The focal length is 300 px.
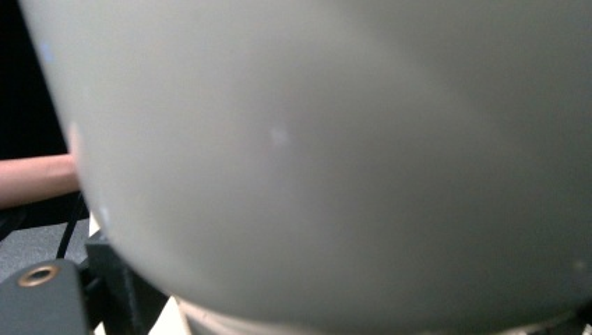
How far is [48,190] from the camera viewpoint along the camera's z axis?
0.40 m

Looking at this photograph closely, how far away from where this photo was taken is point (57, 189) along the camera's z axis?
15.72 inches

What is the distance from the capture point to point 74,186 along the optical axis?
0.41m

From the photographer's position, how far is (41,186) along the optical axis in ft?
1.27
